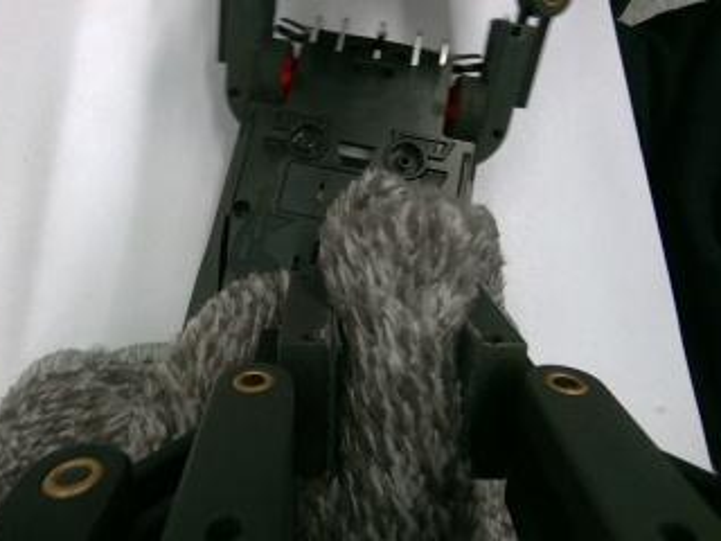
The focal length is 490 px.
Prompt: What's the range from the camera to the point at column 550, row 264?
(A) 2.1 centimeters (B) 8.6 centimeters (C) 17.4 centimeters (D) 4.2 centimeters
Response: (C) 17.4 centimeters

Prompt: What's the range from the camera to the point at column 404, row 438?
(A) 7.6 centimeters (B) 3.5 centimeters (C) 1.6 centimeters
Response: (A) 7.6 centimeters

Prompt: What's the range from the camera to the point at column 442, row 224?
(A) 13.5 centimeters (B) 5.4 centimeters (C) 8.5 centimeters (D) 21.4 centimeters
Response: (C) 8.5 centimeters

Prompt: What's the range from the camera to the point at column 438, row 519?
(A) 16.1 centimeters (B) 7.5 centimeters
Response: (B) 7.5 centimeters

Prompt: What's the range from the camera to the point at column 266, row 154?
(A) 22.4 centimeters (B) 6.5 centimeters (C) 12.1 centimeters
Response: (C) 12.1 centimeters

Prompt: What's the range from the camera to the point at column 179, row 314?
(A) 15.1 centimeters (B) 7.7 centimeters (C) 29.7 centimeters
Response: (A) 15.1 centimeters

